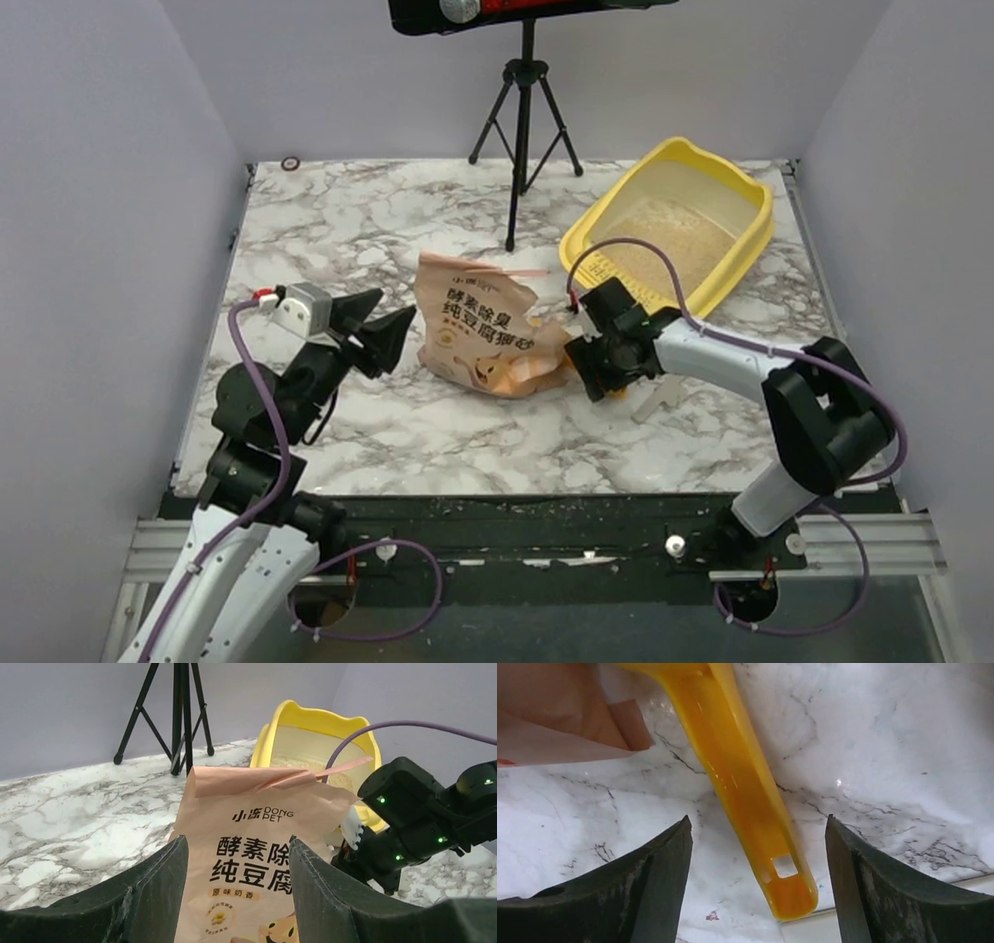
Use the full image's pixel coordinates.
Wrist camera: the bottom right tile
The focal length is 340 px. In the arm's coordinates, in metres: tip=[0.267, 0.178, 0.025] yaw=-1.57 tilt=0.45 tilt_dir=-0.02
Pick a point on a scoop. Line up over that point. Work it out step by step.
Scoop: pixel (727, 739)
Going straight down, the gripper lands at: (758, 827)
Gap right in the picture ≈ -0.011 m
Gap up in the picture ≈ 0.042 m
Picture right, in the arm's axes = (cos(yaw), sin(yaw)) = (cos(-1.57), sin(-1.57)) = (0.001, -1.000)
Picture up, in the arm's axes = (-sin(yaw), cos(yaw)) = (1.000, 0.001)
Move = gap right × picture right + gap up × picture up = -0.011 × (0.001, -1.000) + 0.042 × (1.000, 0.001) = (0.042, 0.011) m
Target = tip + move = (0.267, 0.178) + (0.042, 0.011) = (0.309, 0.189) m
Length of the move = √(0.042² + 0.011²) = 0.043 m
Lined up already (within 0.02 m)? 0.043 ≥ 0.02, so no
